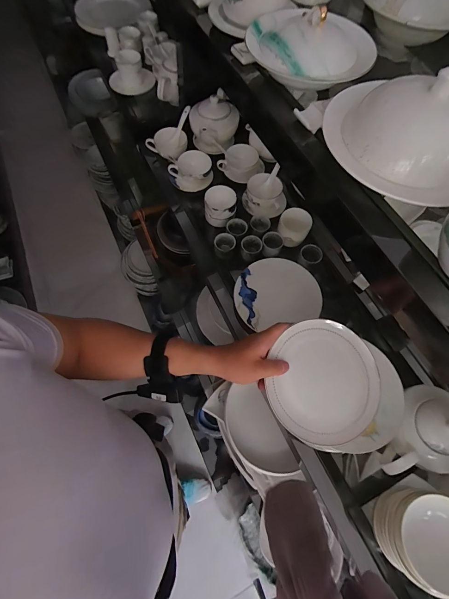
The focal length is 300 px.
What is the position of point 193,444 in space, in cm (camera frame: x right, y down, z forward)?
(-15.1, 70.4, 145.3)

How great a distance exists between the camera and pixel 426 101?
1.000ft

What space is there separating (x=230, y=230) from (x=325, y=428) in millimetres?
471

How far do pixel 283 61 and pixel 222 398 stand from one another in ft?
2.246

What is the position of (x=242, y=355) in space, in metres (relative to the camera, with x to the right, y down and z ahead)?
(0.025, 0.081, 0.434)

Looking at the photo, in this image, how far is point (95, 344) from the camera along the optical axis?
0.430m

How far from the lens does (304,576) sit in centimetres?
31.2

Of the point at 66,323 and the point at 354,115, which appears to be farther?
the point at 66,323

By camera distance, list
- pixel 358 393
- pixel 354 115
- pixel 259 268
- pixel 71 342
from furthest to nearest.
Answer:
1. pixel 259 268
2. pixel 358 393
3. pixel 71 342
4. pixel 354 115

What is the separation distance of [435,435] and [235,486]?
0.846 m

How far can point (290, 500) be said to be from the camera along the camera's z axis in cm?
43.1

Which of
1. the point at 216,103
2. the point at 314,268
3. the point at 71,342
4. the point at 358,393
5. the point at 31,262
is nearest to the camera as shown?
the point at 71,342

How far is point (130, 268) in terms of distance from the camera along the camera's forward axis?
1543mm

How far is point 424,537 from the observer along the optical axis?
420 millimetres

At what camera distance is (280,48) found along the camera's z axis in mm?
385

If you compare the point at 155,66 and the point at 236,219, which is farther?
the point at 155,66

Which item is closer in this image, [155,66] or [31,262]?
[155,66]

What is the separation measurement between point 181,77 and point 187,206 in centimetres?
37.6

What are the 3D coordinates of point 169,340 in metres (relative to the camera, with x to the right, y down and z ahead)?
(-0.083, 0.063, 0.456)

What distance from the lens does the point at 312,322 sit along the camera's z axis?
489 mm

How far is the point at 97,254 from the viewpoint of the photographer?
6.595 ft

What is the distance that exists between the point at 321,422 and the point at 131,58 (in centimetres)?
114.7

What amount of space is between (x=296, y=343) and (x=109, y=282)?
69.29 inches
